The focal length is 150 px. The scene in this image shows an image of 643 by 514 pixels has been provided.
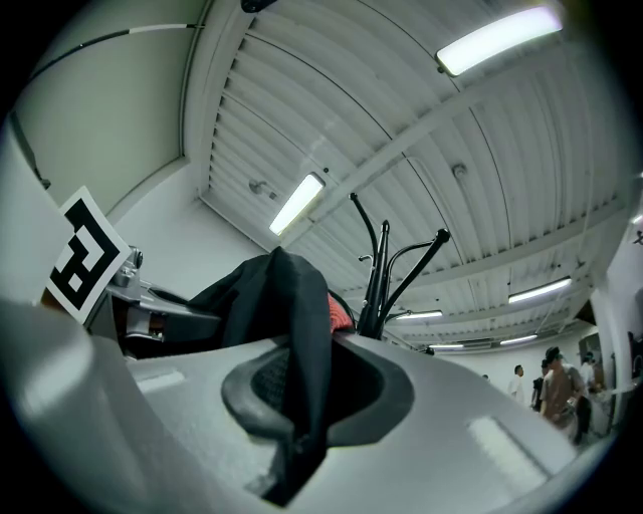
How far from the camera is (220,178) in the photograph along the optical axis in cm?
217.8

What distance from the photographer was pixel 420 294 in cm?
271.1

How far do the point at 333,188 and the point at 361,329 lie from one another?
1.731 meters

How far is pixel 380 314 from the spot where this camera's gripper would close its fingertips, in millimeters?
205

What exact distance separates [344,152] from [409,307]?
11.596 ft

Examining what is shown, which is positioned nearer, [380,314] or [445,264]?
[380,314]

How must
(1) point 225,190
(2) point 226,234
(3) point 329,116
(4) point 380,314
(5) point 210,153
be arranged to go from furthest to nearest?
(2) point 226,234
(1) point 225,190
(5) point 210,153
(3) point 329,116
(4) point 380,314

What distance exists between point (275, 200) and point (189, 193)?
1.821m

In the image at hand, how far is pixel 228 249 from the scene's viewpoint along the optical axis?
2.727 m

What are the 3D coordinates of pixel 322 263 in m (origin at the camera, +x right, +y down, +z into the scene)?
(-0.014, 0.167, 3.074)

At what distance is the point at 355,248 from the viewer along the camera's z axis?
7.827 ft

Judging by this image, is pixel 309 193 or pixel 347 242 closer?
pixel 309 193

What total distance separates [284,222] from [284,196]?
0.462 m

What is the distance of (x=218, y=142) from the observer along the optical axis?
63.97 inches

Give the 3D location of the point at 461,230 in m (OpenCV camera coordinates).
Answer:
(1.665, -0.299, 1.432)

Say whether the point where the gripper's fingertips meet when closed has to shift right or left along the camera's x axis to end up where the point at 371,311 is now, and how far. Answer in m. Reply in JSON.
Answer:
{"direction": "right", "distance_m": 0.108}

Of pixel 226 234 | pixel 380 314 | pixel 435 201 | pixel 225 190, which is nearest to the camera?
pixel 380 314

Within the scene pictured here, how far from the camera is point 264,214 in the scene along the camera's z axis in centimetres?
251.5

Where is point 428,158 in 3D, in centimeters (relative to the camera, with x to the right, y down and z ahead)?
(96.5, -88.9, 107.8)

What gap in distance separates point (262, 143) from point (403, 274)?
113.03 inches

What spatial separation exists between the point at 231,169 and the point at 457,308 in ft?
16.805

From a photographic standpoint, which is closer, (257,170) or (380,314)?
(380,314)

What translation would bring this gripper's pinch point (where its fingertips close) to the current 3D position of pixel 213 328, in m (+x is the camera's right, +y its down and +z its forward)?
(-0.122, 0.034, 0.040)

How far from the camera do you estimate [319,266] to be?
319.8cm

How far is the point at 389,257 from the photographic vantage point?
225.4cm

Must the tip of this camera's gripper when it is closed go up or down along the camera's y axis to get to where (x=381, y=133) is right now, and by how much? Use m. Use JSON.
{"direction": "up", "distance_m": 1.149}

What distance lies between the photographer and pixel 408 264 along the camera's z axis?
7.288ft
